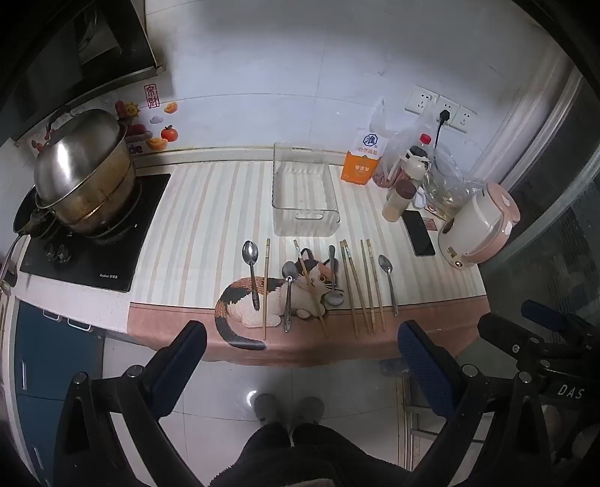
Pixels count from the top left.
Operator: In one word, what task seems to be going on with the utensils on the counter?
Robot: Sorting
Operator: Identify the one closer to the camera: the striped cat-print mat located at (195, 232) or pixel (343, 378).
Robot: the striped cat-print mat located at (195, 232)
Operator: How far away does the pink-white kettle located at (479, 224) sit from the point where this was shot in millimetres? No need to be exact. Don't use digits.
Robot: four hundred forty-four millimetres
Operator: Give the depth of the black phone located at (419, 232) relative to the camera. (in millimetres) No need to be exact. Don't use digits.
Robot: six hundred fourteen millimetres
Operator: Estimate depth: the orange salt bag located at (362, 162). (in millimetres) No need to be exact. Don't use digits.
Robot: six hundred twenty-four millimetres
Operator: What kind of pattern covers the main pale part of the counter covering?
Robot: It has vertical stripes in soft, pale colours.
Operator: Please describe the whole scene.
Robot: A kitchen counter is seen from above, with spoons and chopsticks spread out on a decorated cover and a clear plastic bin behind them. A large metal pot sits on a black cooktop to the left, while a kettle, a phone, bottles and bags are on the right. Two dark gripper arms reach in from the bottom, and a person's feet are visible on the tiled floor.
